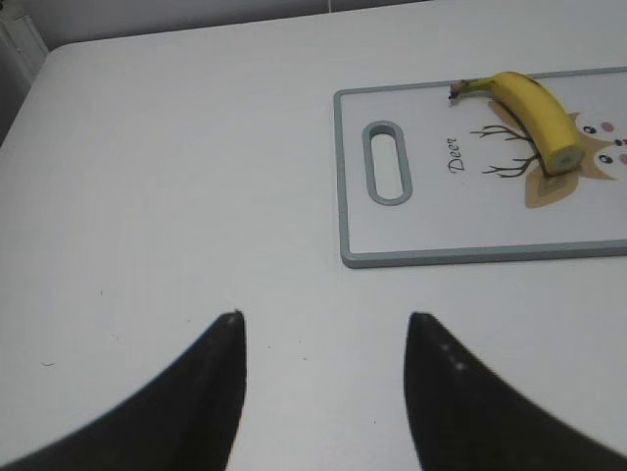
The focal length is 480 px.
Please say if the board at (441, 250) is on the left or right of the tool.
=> right
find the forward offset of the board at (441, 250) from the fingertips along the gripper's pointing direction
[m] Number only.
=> 0.256
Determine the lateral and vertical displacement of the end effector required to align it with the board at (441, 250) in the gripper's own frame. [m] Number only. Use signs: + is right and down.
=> 0.098, 0.089
